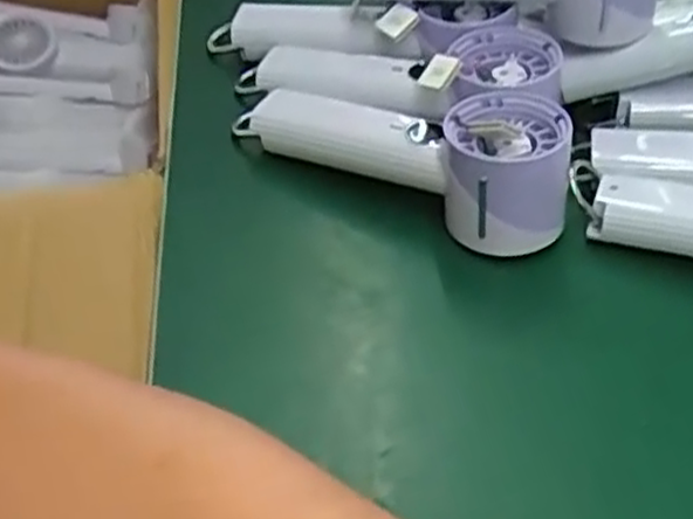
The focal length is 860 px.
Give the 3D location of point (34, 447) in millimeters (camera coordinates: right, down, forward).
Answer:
(-100, 61, 289)

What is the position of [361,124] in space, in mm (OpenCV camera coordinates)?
(8, -73, 469)

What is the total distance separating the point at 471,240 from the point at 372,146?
7.2 cm

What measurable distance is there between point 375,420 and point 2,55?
0.61m

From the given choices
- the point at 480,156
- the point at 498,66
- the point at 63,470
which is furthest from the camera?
the point at 498,66

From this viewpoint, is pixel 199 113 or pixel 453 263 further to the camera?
pixel 199 113

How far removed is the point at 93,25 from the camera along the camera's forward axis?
2.872ft

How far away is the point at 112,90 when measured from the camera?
0.84 m

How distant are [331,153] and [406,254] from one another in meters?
0.07

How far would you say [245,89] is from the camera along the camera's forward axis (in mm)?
527

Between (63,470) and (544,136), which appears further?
(544,136)

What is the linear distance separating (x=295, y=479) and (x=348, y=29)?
331mm

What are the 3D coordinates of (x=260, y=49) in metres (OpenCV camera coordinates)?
(-0.052, -0.128, 0.535)

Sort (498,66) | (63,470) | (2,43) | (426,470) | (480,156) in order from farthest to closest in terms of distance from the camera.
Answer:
(2,43)
(498,66)
(480,156)
(426,470)
(63,470)

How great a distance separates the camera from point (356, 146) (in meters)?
0.46

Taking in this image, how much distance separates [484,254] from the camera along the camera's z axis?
44.1cm

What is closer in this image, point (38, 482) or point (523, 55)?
point (38, 482)

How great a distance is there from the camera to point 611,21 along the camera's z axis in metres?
0.48

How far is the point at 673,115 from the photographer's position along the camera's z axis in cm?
49.8

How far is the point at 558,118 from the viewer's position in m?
0.42

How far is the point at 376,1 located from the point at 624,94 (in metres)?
0.16

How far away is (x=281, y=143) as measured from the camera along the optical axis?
0.48 m

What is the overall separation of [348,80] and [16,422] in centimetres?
28.3
